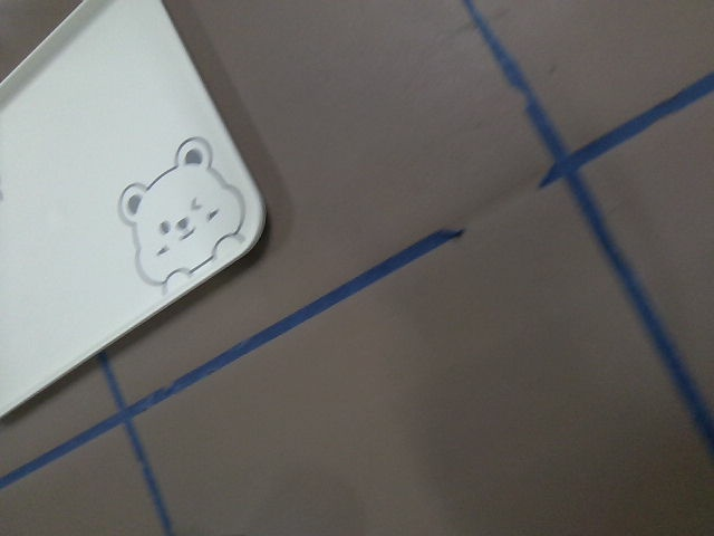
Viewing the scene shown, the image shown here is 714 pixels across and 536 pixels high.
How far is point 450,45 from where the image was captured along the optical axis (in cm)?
34.7

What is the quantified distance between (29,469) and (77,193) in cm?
26.0

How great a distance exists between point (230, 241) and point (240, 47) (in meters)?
0.15

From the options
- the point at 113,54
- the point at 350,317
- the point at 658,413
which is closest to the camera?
the point at 658,413

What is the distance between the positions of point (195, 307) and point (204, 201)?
8.5cm

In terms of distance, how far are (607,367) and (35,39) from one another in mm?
551

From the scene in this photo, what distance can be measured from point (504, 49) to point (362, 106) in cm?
10.2

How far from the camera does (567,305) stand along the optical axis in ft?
1.06

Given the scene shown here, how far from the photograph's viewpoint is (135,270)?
1.422 feet

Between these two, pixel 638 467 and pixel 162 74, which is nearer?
pixel 638 467

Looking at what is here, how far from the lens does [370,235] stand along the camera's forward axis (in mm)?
365

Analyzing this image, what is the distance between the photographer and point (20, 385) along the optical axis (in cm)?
47.7

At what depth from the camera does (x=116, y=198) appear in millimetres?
441

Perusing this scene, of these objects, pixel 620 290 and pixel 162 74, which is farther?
pixel 162 74

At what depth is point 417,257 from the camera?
13.94 inches

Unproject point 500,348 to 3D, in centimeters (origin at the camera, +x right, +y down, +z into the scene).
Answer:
(9.2, 5.4, 33.6)

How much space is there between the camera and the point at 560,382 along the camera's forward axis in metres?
0.32

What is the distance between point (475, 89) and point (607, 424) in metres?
0.23

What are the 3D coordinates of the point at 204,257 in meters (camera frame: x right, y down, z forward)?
(-0.122, -0.007, 0.410)

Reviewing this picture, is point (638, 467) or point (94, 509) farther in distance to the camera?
point (94, 509)

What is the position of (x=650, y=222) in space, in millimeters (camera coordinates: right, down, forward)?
(174, -26, 306)

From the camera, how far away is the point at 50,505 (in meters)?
0.47

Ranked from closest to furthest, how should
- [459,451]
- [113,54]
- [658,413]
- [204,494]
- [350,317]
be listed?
1. [658,413]
2. [459,451]
3. [350,317]
4. [204,494]
5. [113,54]
